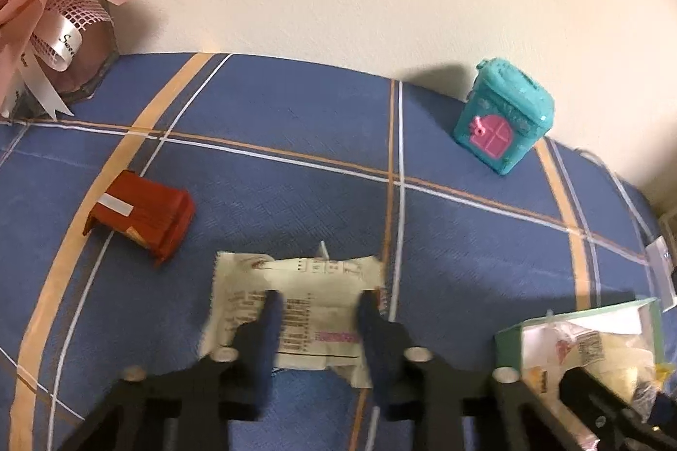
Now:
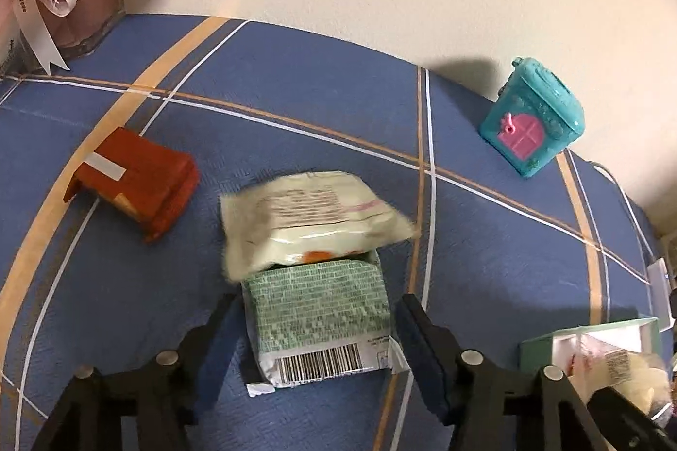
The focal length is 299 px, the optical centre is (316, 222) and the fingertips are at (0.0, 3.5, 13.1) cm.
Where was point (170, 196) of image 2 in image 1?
[172, 226]
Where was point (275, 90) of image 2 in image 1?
[257, 122]
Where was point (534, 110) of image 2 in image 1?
[499, 111]
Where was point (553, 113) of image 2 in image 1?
[518, 112]
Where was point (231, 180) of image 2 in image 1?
[222, 208]
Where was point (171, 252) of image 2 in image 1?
[175, 274]
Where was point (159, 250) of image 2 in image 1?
[165, 272]
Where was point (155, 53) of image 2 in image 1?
[149, 94]
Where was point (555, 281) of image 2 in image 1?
[534, 272]
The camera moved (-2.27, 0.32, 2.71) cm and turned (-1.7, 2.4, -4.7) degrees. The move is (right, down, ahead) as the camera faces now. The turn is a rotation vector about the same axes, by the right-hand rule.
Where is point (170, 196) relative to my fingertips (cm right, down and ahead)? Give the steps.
Match in image 1: (172, 226)
Lens distortion: too large to triangulate
Depth by eye ≈ 13.6 cm
Right of the camera ≈ -7.3 cm
Down from the camera ≈ -1.3 cm
Offset = (right, down, depth) − fingertips = (-7.3, -1.3, 13.6) − (0.0, 3.5, 13.1) = (-7.3, -4.8, 0.5) cm
Between the fingers? no
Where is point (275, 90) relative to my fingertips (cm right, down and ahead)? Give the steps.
Match in image 1: (257, 122)
Lens distortion: small
Corrected for the turn = (257, 122) rotated by (1.7, -2.4, 4.7) degrees = (252, 106)
Disparity in x = 252 − 275 = -23 px
Pixels from centre = 252 − 316 = -64 px
Depth = (focal length × move right − pixels from centre × move ahead) / disparity = (299 × (-2.27) − (-64) × 2.71) / (-23) = (-678.73 − (-173.44)) / (-23) = -505.29 / (-23) = 22.0 cm
Right of the camera ≈ -3.3 cm
Down from the camera ≈ -10.5 cm
Offset = (right, down, depth) − fingertips = (-3.3, -10.5, 22.0) − (0.0, 3.5, 13.1) = (-3.3, -14.0, 8.9) cm
Between the fingers? no
